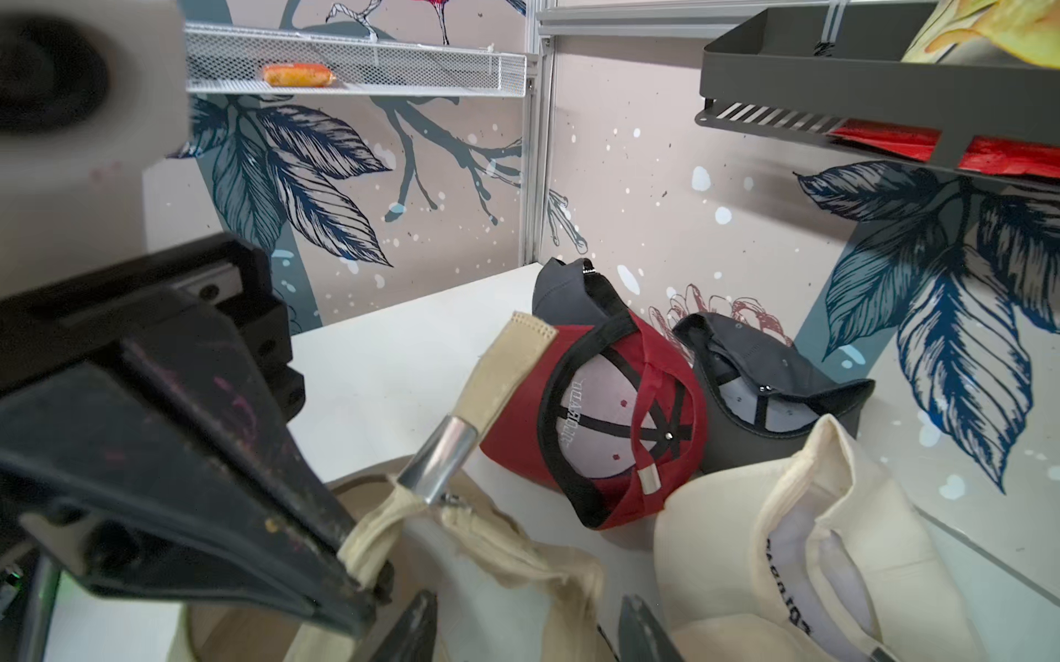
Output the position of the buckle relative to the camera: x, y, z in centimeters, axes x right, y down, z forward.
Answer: (-2.4, 3.3, 10.0)
